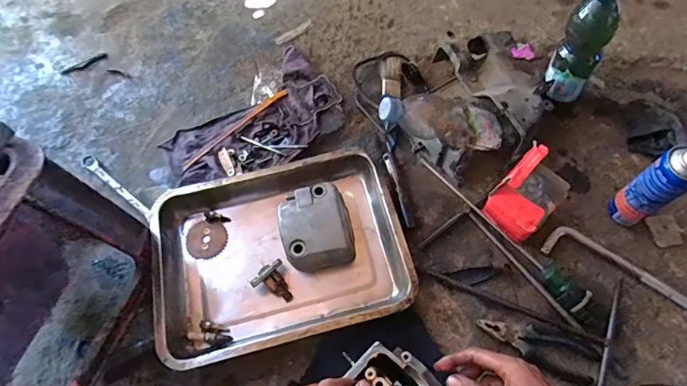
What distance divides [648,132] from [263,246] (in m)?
0.640

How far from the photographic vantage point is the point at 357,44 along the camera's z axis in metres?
0.818

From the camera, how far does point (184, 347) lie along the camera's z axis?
589mm

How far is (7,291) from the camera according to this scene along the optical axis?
1.517ft

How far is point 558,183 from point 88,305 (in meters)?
0.707

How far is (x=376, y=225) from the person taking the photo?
0.660m

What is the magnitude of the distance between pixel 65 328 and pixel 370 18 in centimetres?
74.2

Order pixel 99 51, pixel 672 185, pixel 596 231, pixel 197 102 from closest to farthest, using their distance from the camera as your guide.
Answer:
pixel 672 185 → pixel 596 231 → pixel 197 102 → pixel 99 51

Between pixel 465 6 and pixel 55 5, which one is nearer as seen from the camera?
pixel 465 6

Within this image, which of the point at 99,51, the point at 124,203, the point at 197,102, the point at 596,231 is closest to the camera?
the point at 596,231

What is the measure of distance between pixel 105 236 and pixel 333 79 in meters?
0.449

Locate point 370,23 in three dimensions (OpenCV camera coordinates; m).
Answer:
(0.053, -0.333, 0.838)

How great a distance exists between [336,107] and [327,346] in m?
0.396

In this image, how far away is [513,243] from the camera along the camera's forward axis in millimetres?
617

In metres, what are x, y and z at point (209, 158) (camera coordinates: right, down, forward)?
(-0.226, -0.059, 0.742)

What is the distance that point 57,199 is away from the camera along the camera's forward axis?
1.603 ft

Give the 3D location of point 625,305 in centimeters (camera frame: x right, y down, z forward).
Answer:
(39.8, 15.9, 58.4)

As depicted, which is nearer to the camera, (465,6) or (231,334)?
(231,334)

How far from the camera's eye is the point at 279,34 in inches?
33.76

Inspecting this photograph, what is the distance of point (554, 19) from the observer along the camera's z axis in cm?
80.4

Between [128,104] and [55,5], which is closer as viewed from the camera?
[128,104]

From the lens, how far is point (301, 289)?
638 millimetres

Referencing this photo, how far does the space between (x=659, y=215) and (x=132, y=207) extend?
837 mm
